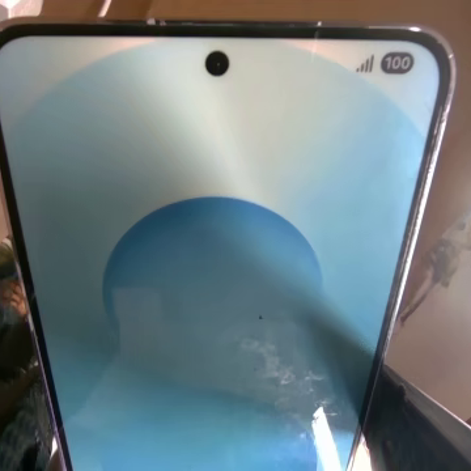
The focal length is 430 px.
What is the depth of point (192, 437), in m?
0.095
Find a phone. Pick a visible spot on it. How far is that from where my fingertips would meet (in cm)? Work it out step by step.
Where the fingertips would meet: at (208, 387), depth: about 9.5 cm
Phone: at (216, 149), depth: about 6.7 cm
Ahead = object depth - fingertip depth = 6.7 - 9.5 = -2.8 cm
Right of the fingertips: about 0.2 cm
Down from the fingertips: about -4.7 cm
Total distance = sqrt(ahead^2 + right^2 + down^2) = sqrt((-2.8)^2 + 0.2^2 + (-4.7)^2) = 5.5 cm
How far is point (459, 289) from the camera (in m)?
2.383
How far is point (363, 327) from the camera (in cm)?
8.1
